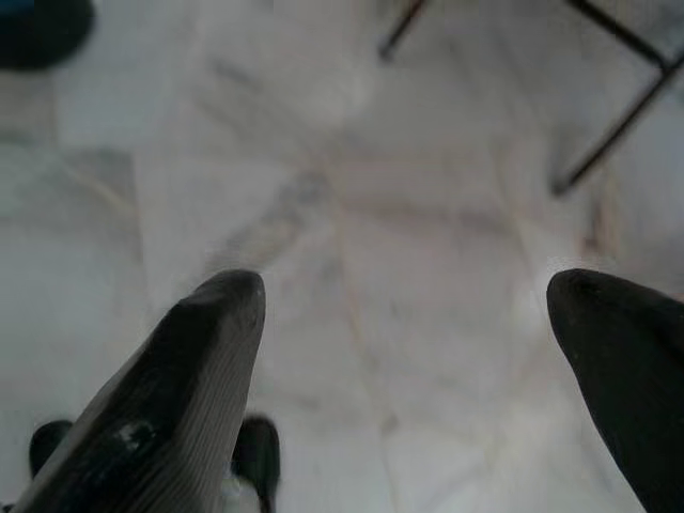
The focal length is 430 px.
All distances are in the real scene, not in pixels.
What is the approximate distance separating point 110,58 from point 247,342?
3.147 feet

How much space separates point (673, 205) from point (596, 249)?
0.19m

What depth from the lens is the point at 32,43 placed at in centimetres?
80.6

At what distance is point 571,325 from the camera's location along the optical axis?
0.298 ft

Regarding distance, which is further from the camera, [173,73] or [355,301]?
[173,73]

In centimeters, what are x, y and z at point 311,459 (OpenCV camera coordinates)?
(-4.2, 31.4, 65.2)

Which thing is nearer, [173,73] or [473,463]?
[473,463]

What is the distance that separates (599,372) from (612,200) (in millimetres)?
908

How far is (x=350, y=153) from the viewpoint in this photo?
81.0cm

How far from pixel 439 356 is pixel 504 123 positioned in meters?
0.47

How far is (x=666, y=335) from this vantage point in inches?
2.60

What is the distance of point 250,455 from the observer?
24.04 inches

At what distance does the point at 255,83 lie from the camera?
0.84 meters

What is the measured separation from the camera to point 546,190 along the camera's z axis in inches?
32.73

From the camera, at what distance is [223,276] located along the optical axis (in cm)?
9.2

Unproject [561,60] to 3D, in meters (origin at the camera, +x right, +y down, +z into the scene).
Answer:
(0.453, -0.386, 0.879)

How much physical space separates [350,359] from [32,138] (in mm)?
714

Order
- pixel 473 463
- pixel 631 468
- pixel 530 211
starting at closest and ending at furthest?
pixel 631 468 < pixel 473 463 < pixel 530 211

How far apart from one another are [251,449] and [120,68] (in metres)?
0.74

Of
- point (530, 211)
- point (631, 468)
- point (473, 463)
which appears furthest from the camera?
point (530, 211)

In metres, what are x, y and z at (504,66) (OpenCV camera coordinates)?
(0.333, -0.369, 0.869)

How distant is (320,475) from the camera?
64.8cm

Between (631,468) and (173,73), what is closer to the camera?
(631,468)
